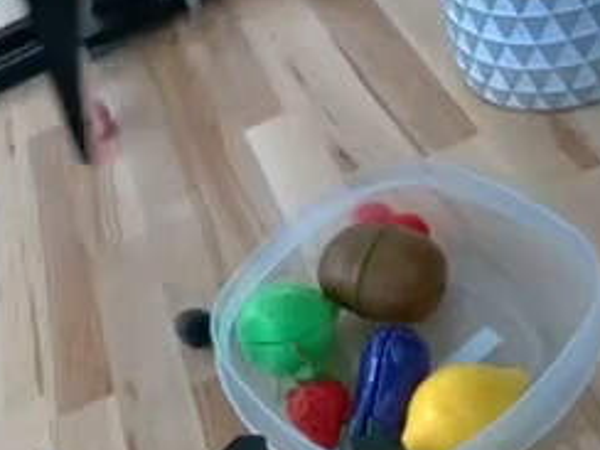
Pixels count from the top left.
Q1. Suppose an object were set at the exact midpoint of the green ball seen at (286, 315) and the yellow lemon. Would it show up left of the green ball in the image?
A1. No

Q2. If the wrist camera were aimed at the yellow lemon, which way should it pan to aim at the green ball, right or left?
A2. Left

